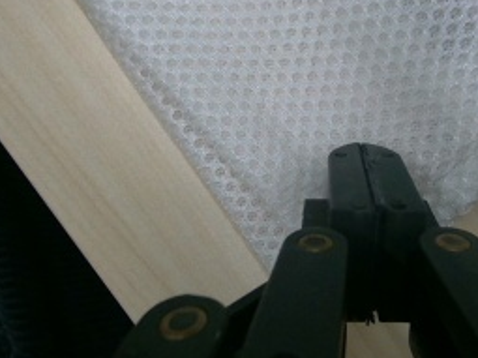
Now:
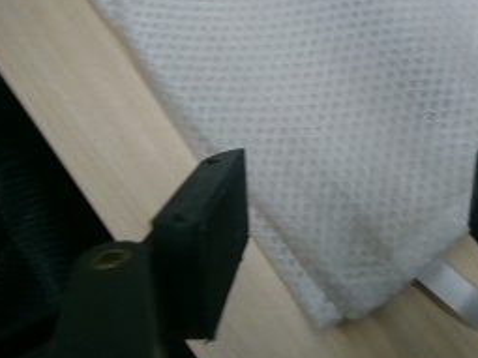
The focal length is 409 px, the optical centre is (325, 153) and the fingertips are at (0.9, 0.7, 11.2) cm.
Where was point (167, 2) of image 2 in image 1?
out of view
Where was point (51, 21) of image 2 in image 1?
out of view
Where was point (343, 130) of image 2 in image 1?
[332, 63]
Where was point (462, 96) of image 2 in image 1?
out of view
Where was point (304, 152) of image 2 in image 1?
[281, 92]
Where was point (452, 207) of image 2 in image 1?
[468, 164]
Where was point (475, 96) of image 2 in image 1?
out of view
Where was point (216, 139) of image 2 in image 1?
[165, 74]
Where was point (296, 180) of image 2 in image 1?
[268, 127]
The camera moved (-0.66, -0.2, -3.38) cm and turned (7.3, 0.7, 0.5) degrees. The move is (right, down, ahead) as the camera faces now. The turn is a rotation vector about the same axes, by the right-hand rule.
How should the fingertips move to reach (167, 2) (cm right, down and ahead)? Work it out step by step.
Match in image 1: out of view, so can't triangulate
Depth by eye ≈ 16.1 cm
Right of the camera = (x − centre x) × depth ÷ focal length = (167 − 325) × 16.1 ÷ 409 = -6.2 cm
Down from the camera = (y − centre y) × depth ÷ focal length = (2 − 153) × 16.1 ÷ 409 = -5.9 cm
From the fingertips = (right, down, depth) − fingertips = (-6.2, -5.9, 16.1) − (0.9, 0.7, 11.2) = (-7.1, -6.6, 4.9) cm
Would the fingertips close on that exact spot? no
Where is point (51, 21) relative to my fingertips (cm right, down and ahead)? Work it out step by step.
Match in image 1: out of view, so can't triangulate
Depth by eye ≈ 16.5 cm
Right of the camera ≈ -11.2 cm
Down from the camera ≈ -5.4 cm
From the fingertips = (right, down, depth) − fingertips = (-11.2, -5.4, 16.5) − (0.9, 0.7, 11.2) = (-12.1, -6.1, 5.3) cm
Would the fingertips close on that exact spot? no
